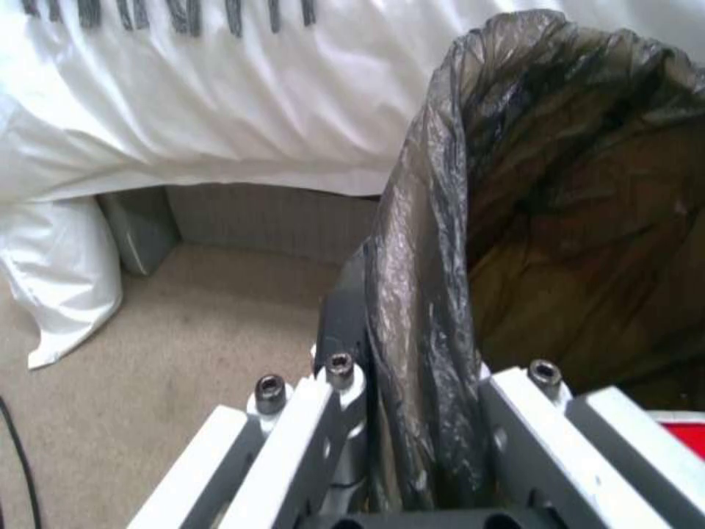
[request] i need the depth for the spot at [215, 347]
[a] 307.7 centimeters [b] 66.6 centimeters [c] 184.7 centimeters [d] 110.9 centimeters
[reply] [b] 66.6 centimeters
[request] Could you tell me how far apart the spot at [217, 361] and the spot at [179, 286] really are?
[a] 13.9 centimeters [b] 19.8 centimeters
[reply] [b] 19.8 centimeters
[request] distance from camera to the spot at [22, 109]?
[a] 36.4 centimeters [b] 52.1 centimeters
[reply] [b] 52.1 centimeters
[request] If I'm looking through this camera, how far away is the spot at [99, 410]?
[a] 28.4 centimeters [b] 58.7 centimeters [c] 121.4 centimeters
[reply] [b] 58.7 centimeters
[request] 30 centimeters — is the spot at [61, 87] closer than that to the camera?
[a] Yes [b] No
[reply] [b] No
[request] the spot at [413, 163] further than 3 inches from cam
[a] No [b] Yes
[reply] [b] Yes
